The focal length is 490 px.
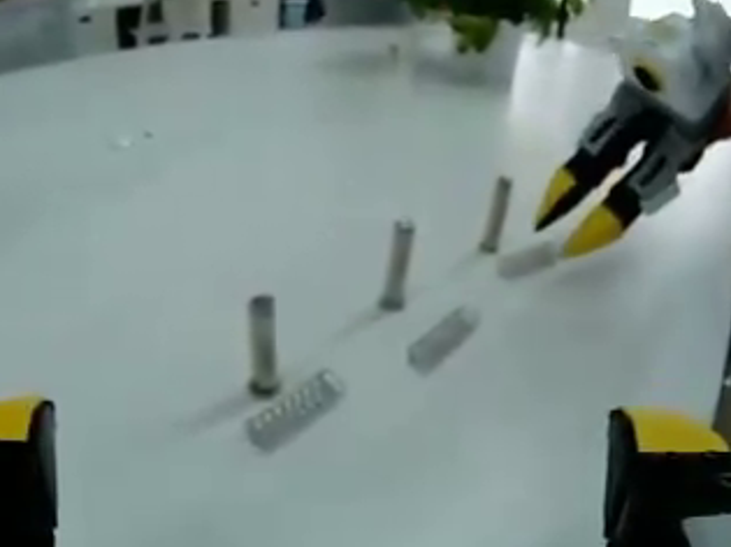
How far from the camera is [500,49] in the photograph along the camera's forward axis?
81.3 centimetres

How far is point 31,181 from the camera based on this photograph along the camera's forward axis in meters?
0.401

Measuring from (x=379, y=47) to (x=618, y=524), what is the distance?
120.8 cm

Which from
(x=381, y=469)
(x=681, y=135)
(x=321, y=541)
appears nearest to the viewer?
(x=321, y=541)

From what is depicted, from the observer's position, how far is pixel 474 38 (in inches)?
31.27

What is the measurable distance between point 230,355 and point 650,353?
258 mm

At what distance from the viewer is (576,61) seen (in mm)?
1298

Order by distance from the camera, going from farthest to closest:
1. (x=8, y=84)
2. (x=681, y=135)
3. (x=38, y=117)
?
(x=8, y=84), (x=38, y=117), (x=681, y=135)

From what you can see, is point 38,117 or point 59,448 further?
point 38,117

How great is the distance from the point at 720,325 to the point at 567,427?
17.8 cm

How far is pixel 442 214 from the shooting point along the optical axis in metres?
0.415

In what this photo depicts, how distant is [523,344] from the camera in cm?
28.7

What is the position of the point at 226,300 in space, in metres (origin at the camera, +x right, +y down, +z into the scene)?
(-0.087, 0.018, 0.300)

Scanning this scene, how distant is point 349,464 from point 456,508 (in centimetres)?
5.2

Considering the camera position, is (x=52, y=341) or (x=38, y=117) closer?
(x=52, y=341)

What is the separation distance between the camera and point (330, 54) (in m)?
1.005

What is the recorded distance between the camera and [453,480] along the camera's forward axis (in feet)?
0.680

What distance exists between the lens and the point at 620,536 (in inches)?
2.90

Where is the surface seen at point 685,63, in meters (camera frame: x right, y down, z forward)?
(0.196, -0.115, 0.229)

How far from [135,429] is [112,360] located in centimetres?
5.1

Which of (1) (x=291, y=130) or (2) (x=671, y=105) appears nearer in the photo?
(2) (x=671, y=105)

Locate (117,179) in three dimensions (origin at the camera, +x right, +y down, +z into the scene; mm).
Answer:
(-238, -83, 422)

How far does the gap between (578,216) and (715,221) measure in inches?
7.53
